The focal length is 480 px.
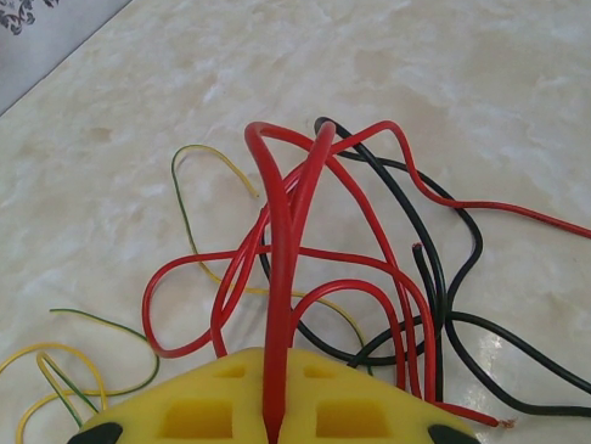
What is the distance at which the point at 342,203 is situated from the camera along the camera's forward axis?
0.794ft

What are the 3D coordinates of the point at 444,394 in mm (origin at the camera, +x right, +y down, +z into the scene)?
(56, 65, 186)

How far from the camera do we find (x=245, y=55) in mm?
323

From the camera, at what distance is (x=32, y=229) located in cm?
25.0

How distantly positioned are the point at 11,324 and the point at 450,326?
7.71 inches

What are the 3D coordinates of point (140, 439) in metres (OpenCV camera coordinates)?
(-0.020, 0.028, 0.062)

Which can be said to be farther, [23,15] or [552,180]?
[23,15]

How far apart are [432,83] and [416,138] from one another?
1.88 inches

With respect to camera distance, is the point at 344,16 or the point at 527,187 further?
the point at 344,16

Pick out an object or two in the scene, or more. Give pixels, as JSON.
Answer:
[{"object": "red cable", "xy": [285, 257]}]

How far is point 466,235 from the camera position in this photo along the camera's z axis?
22.5cm

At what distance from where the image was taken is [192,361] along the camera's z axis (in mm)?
201

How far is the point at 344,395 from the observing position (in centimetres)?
7.5

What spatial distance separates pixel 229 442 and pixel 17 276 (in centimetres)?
21.6

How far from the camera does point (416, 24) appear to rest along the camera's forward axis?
325mm

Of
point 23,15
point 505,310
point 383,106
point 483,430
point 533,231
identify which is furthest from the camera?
point 23,15

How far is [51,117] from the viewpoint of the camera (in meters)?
0.303

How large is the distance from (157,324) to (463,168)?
0.168 metres
